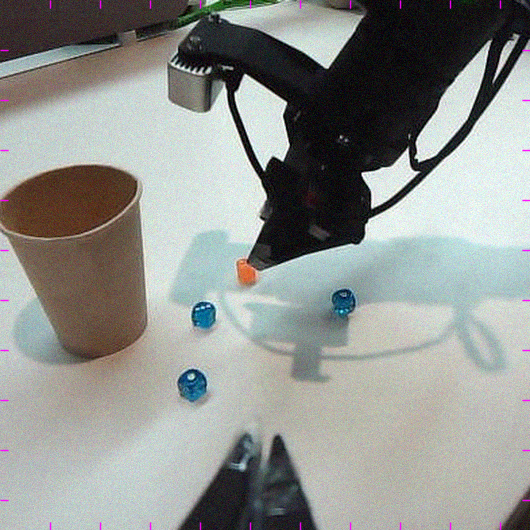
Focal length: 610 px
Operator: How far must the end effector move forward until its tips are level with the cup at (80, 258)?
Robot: 19.2 cm.
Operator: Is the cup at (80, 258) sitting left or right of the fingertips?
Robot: Left.
